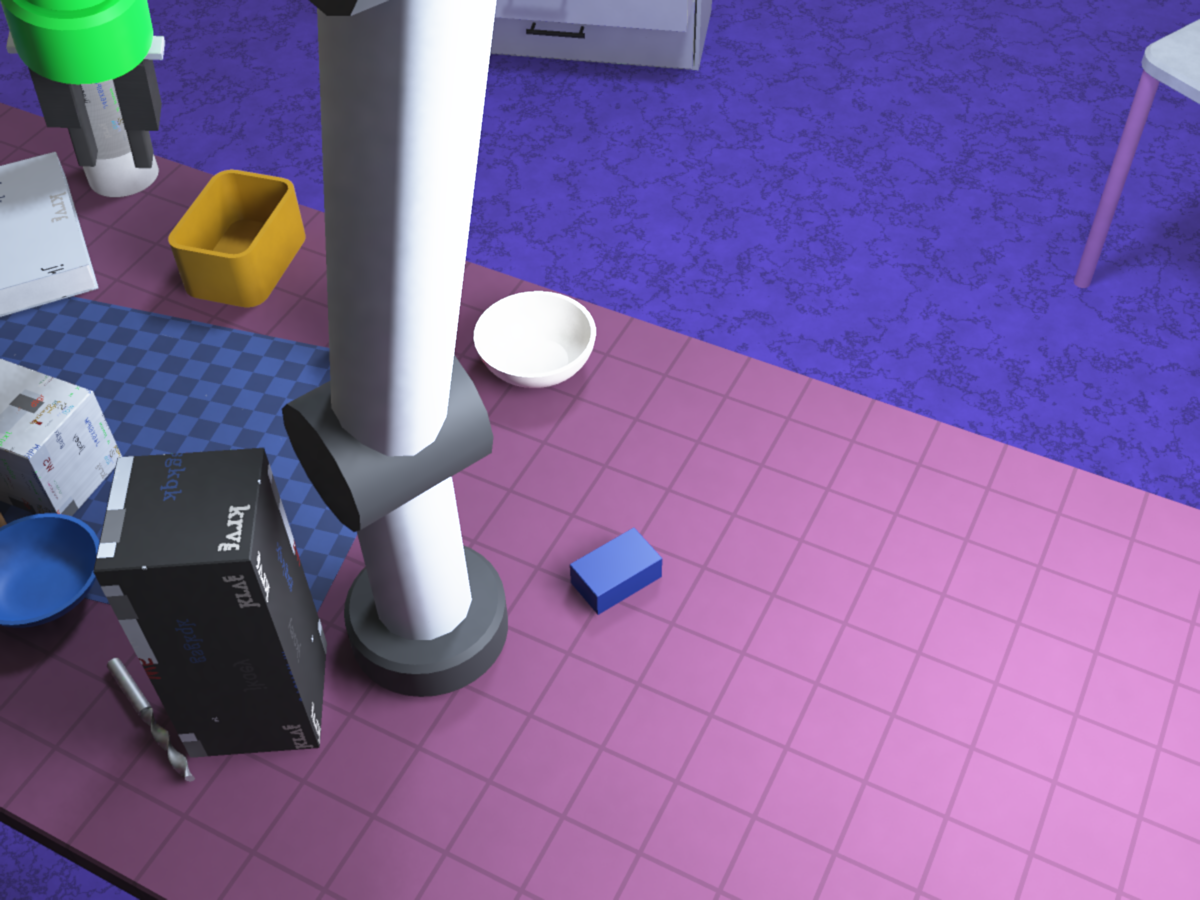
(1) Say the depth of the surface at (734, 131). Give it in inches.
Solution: about 105.4 in
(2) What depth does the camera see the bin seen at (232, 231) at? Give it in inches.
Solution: about 44.5 in
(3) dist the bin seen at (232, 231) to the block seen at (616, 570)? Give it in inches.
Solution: about 19.1 in
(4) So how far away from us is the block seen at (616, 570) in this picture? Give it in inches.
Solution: about 34.3 in
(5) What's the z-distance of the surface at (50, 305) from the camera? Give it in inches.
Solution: about 42.5 in
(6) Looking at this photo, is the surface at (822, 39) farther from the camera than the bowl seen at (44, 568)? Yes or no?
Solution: yes
